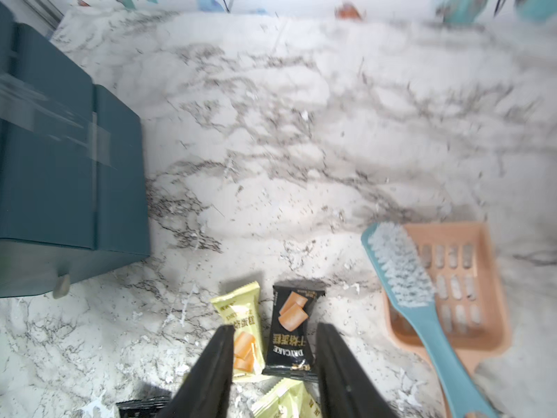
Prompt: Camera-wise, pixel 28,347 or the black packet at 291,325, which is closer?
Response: black packet at 291,325

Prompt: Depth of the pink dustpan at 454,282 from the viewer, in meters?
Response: 0.218

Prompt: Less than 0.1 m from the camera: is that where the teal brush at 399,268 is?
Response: No

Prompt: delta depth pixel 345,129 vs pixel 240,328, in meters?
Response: 0.046

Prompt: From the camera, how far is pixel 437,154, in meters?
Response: 0.249

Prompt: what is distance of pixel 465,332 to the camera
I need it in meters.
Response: 0.206

